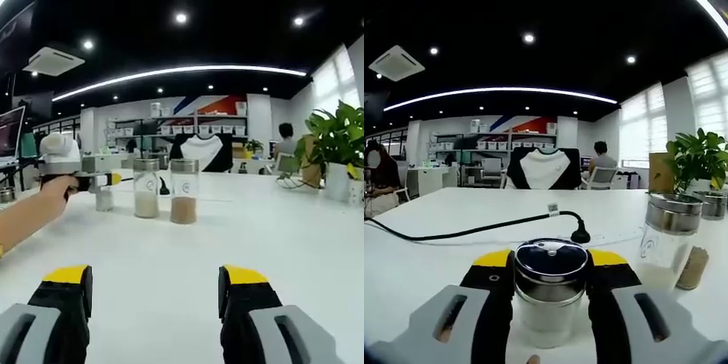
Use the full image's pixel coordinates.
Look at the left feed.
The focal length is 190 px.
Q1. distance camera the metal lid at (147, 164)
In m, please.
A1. around 0.364 meters

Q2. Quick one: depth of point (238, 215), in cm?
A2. around 41.5 centimeters

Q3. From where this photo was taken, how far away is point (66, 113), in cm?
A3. around 473.3 centimeters

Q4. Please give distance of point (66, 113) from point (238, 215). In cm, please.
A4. around 608.8 centimeters

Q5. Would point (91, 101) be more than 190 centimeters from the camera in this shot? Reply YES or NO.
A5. YES

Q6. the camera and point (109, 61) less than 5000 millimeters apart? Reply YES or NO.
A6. YES

